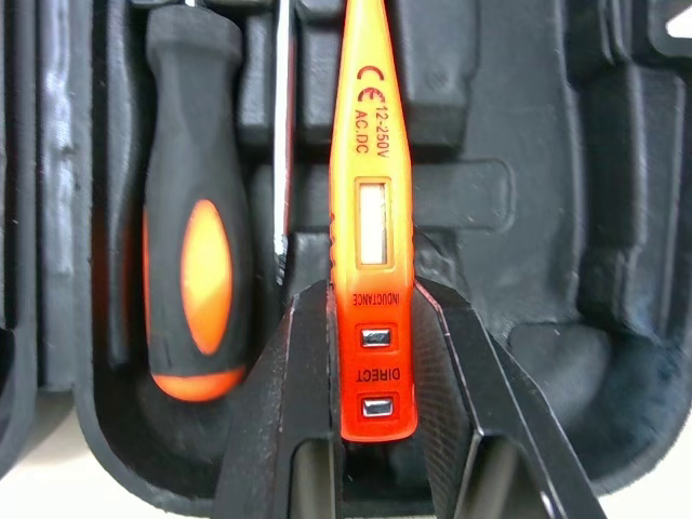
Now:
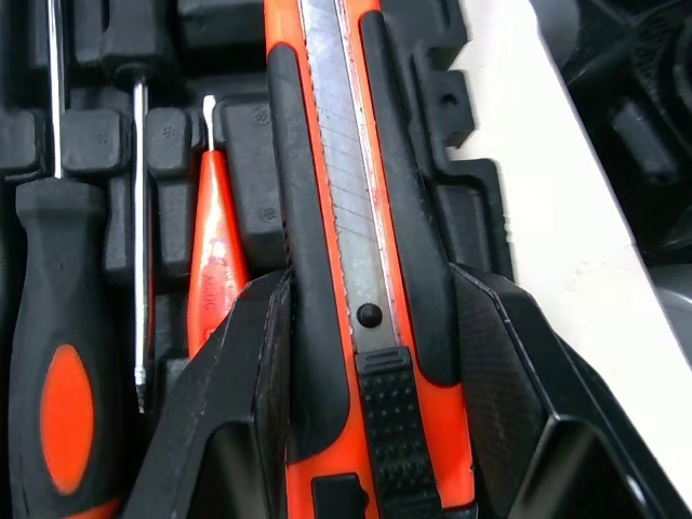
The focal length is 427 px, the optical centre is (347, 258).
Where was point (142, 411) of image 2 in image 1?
[280, 282]
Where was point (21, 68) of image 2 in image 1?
out of view
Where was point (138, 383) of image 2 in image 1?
[278, 252]
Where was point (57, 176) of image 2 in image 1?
[192, 5]
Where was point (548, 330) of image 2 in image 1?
on the gripper
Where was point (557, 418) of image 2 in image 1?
on the gripper
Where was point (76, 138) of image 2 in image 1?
out of view
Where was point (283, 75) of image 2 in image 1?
out of view
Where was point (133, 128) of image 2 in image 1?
out of view
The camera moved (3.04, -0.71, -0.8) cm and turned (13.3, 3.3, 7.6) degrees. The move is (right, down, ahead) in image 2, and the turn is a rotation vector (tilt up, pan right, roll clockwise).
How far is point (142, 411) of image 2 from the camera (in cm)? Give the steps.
In image 1: (280, 282)
Lens distortion: small
Corrected for the turn = (280, 282) rotated by (-13.3, -3.3, -7.6) degrees = (262, 396)
Shift in x = 262 − 142 = 120 px
Pixels from centre = 262 − 347 = -85 px
Depth = (focal length × move right − pixels from centre × move ahead) / shift = (427 × 3.04 − (-85) × (-0.8)) / 120 = (1298.08 − 68) / 120 = 1230.08 / 120 = 10.3 cm
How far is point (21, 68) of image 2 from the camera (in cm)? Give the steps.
In image 1: out of view, so can't triangulate
Depth ≈ 12.2 cm
